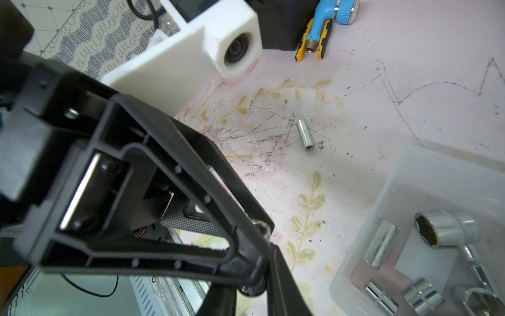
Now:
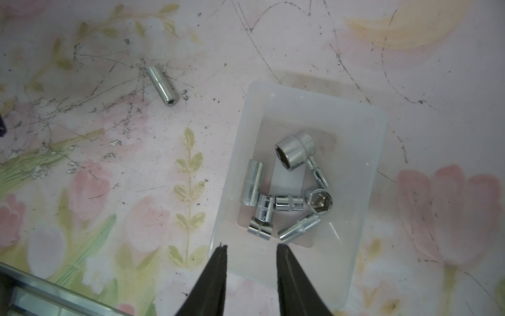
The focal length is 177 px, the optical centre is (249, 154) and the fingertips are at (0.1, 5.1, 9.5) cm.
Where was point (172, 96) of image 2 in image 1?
[311, 143]
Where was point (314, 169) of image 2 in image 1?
[474, 263]
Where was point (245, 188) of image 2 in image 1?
[369, 244]
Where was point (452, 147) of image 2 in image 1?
out of view
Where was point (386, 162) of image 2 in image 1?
out of view
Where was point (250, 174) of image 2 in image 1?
[378, 233]
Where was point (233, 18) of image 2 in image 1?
[381, 92]
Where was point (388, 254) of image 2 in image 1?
out of view
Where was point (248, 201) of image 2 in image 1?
[371, 259]
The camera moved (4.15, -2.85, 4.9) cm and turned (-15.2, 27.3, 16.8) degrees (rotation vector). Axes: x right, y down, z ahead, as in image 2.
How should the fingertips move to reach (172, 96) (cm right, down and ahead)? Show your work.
Match in image 1: (311, 143)
Lens distortion: small
Corrected for the turn = (311, 143) rotated by (15.2, -27.3, -16.8) degrees = (213, 90)
Disparity in x = 213 - 172 = 41 px
Pixels from centre = 213 - 249 = -36 px
Depth = (focal length * move right - pixels from centre * move ahead) / disparity = (177 * 4.15 - (-36) * 4.9) / 41 = (734.55 - (-176.4)) / 41 = 910.95 / 41 = 22.2 cm
Right of the camera ≈ -9.8 cm
Down from the camera ≈ -6.8 cm
Offset = (right, down, depth) - fingertips = (-9.8, -6.8, 22.2) - (0.1, 5.1, 9.5) = (-9.9, -11.9, 12.7) cm
Between the fingers? no
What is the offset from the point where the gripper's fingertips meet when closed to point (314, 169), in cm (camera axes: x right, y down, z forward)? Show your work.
Match in image 1: (474, 263)
Lens distortion: small, but non-square pixels can throw off triangulation
Depth by eye ≈ 19.7 cm
Right of the camera = (x - centre x) * depth / focal length = (314 - 249) * 19.7 / 177 = 7.2 cm
Down from the camera = (y - centre y) * depth / focal length = (169 - 154) * 19.7 / 177 = 1.7 cm
Offset = (right, down, depth) - fingertips = (7.2, 1.7, 19.7) - (0.1, 5.1, 9.5) = (7.1, -3.4, 10.2) cm
Between the fingers? no
